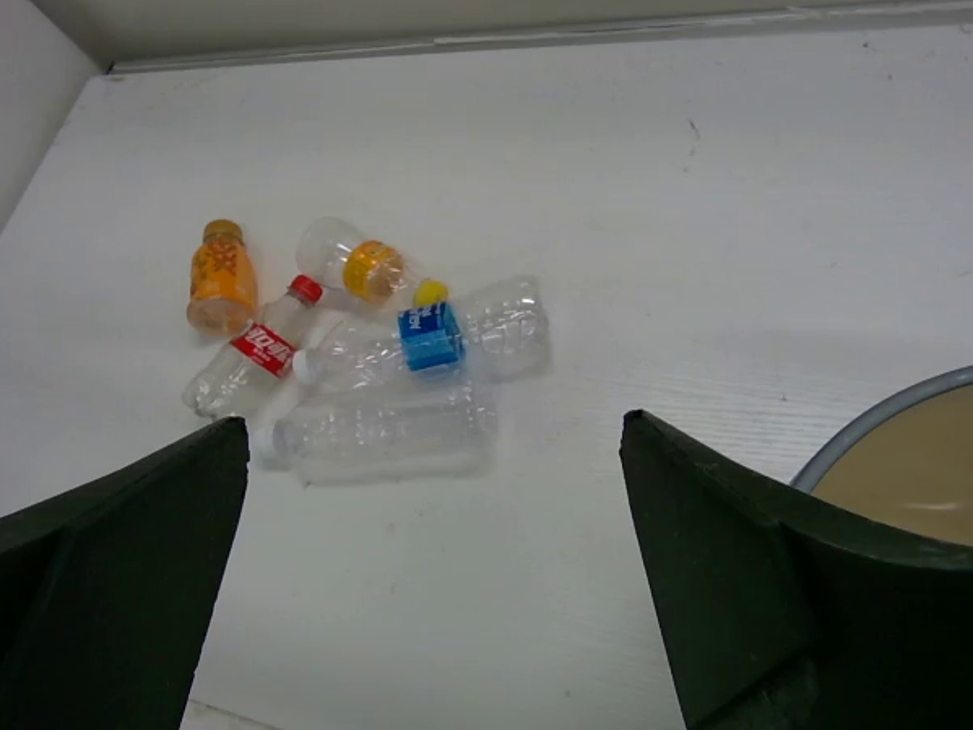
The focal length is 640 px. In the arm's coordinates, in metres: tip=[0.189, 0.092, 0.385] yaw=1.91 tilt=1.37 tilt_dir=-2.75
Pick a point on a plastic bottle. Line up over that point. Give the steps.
Plastic bottle: pixel (432, 428)
Spot straight below the gripper: (583, 603)
Error right in the picture ≈ -0.112 m
Error up in the picture ≈ 0.143 m
Picture right, in the arm's axes = (cos(yaw), sin(yaw)) = (cos(1.91), sin(1.91)) = (-0.333, 0.943)
Picture up, in the arm's axes = (-sin(yaw), cos(yaw)) = (-0.943, -0.333)
Move = error right × picture right + error up × picture up = -0.112 × (-0.333, 0.943) + 0.143 × (-0.943, -0.333) = (-0.098, -0.153) m
New position = tip + move = (0.189, 0.092) + (-0.098, -0.153) = (0.091, -0.061) m
Distance to move = √((-0.098)² + (-0.153)²) = 0.182 m
Lined up before moving (within 0.02 m)? 0.182 ≥ 0.02, so no
